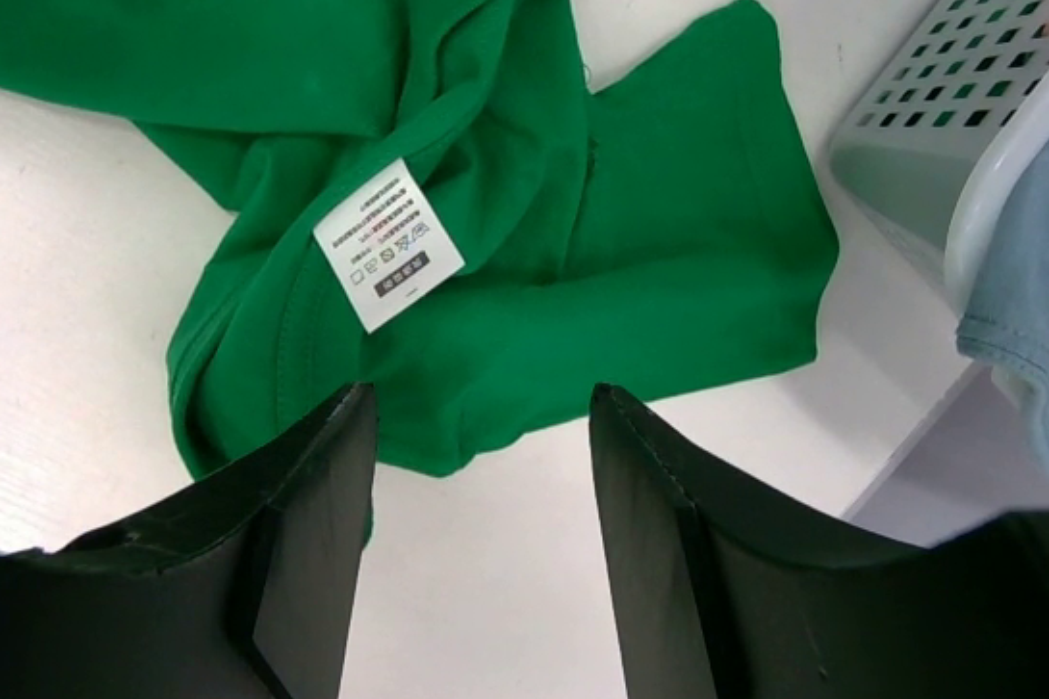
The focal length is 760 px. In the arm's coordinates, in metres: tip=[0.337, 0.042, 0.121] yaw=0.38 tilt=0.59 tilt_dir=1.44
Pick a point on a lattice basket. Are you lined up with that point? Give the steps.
Lattice basket: at (988, 47)
Going straight down, the gripper lands at: (422, 313)
Error right in the image ≈ 0.190 m
Error up in the image ≈ 0.062 m
Image right, in the arm's axes = (cos(yaw), sin(yaw)) = (cos(0.38), sin(0.38)) = (0.929, 0.371)
Image up, in the arm's axes = (-sin(yaw), cos(yaw)) = (-0.371, 0.929)
Move = error right × image right + error up × image up = 0.190 × (0.929, 0.371) + 0.062 × (-0.371, 0.929) = (0.154, 0.128) m
Goal = tip + move = (0.337, 0.042) + (0.154, 0.128) = (0.491, 0.170) m
Length of the move = √(0.154² + 0.128²) = 0.200 m
Lined up (within 0.02 m)? 0.200 ≥ 0.02, so no
